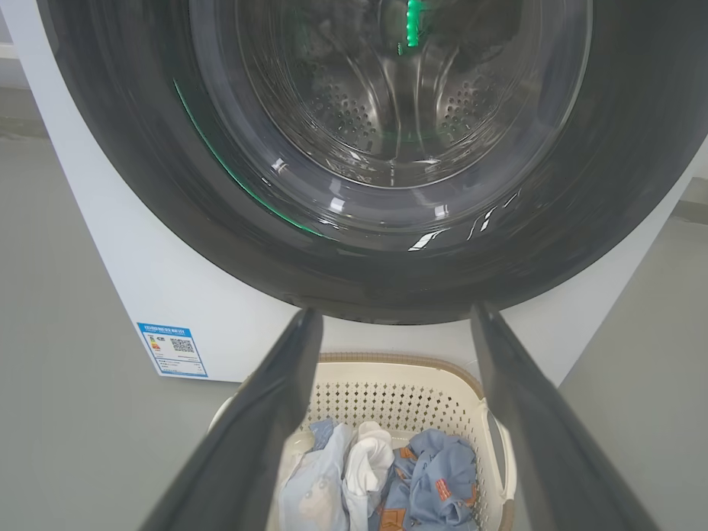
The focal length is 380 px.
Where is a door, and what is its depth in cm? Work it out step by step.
Location: (645, 134)
Opposite edges: (104, 153), (696, 153)
Span in the image = 696 - 104 = 592 px
Actual span ≈ 43.9 cm
Depth = focal length * actual span / span in the image = 380 * 43.9 / 592 = 28.2 cm
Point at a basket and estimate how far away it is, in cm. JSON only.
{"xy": [391, 363], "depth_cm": 46.1}
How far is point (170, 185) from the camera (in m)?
0.31
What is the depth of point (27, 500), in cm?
38.4
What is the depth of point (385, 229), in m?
0.36
